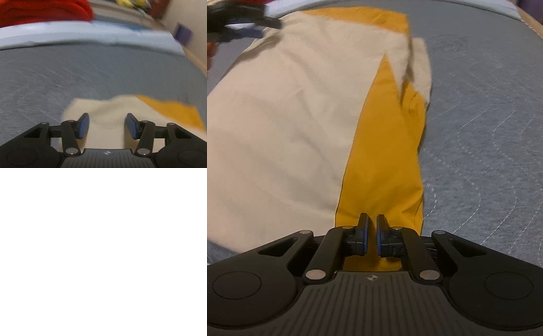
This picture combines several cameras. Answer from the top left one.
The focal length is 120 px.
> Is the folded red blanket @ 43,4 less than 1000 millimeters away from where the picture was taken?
yes
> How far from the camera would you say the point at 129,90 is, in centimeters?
31.5 centimeters
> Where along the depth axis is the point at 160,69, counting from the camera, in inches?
18.2 inches
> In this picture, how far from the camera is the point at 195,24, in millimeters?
966 millimeters
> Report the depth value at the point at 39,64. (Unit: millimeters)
315 millimeters
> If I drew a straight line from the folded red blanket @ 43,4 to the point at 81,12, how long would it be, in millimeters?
204 millimeters
